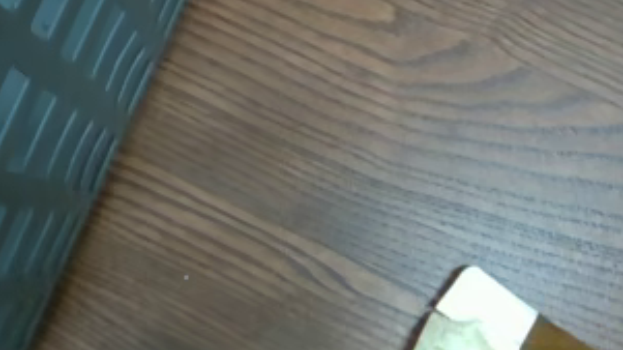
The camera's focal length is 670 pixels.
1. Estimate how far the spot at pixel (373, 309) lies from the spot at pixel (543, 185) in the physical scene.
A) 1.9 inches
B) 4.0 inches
B
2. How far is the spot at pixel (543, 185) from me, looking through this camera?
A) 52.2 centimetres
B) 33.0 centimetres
B
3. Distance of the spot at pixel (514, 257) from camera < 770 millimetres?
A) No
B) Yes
B
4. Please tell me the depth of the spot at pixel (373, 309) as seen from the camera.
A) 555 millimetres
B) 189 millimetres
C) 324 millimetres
C
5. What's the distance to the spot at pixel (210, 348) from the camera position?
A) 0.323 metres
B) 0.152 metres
A
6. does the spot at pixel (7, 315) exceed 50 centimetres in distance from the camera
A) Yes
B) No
B
